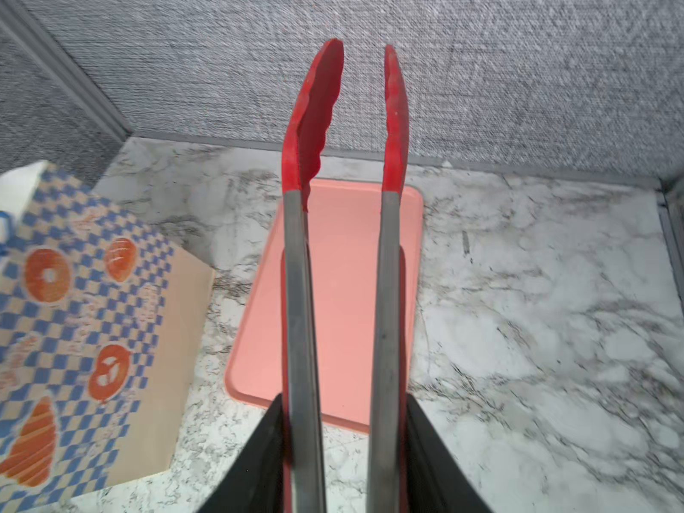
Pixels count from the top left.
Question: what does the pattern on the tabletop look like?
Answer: it's a white marble look with grey veins running through it.

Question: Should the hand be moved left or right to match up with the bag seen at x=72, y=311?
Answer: Left

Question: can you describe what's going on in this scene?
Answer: a gripper with red tips is pointing out over a marble-look surface with a flat pink item lying on it. on the left there's a blue and white checkered bag or box with orange-red food pictures on it. grey, fabric-like panels stand around the back and side.

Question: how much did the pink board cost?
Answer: can't tell from the photo

